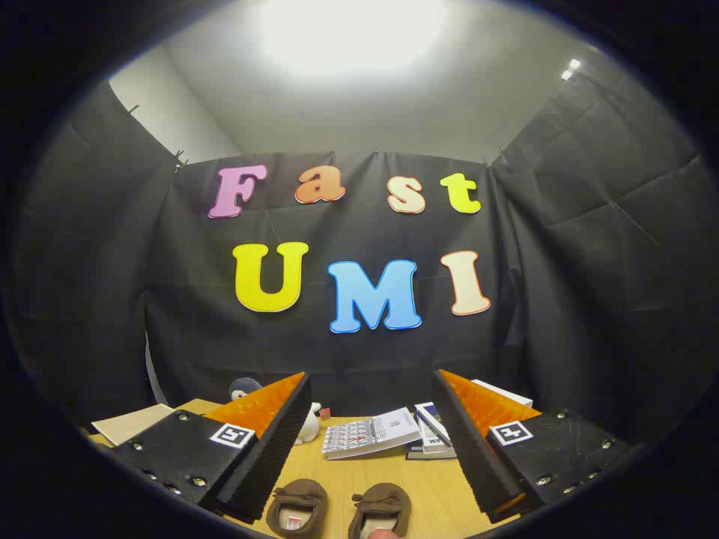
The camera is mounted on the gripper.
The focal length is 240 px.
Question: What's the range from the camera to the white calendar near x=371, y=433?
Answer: The depth is 45.6cm.

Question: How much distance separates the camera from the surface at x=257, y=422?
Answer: That's 7.6cm.

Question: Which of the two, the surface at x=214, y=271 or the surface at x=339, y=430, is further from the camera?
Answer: the surface at x=214, y=271

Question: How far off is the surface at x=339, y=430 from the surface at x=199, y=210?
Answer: approx 104.9cm

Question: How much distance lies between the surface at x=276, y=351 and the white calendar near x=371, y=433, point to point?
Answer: It's about 46.7cm.

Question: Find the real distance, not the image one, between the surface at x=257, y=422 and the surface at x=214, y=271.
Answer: It comes to 88.3cm.

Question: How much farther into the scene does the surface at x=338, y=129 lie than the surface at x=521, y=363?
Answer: by 80.1cm

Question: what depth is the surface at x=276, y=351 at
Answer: It's roughly 77.3cm from the lens.

